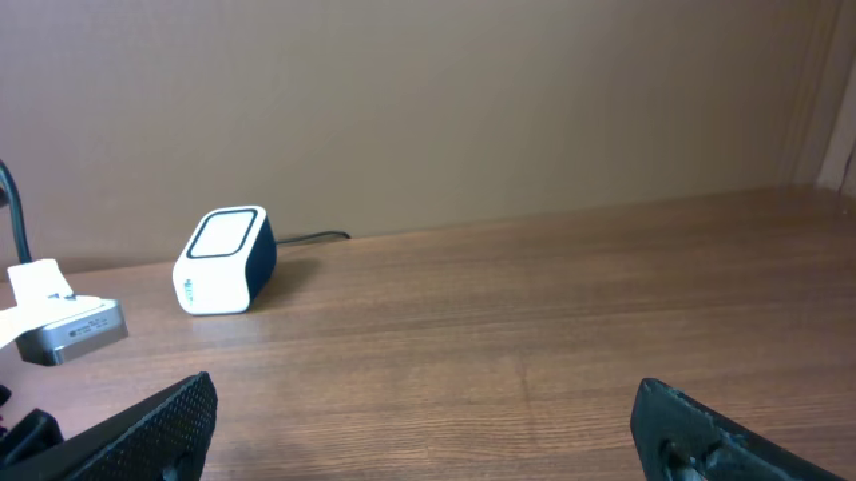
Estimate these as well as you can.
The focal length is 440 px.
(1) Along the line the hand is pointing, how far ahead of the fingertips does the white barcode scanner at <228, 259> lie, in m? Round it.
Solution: 0.36 metres.
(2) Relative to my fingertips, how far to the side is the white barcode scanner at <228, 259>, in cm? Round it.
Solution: 22 centimetres to the left.
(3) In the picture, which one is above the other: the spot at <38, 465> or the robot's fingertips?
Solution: The robot's fingertips.
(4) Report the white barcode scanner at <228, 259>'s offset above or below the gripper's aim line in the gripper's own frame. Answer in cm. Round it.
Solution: 15 centimetres down.
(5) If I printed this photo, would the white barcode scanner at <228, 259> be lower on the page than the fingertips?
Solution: No.
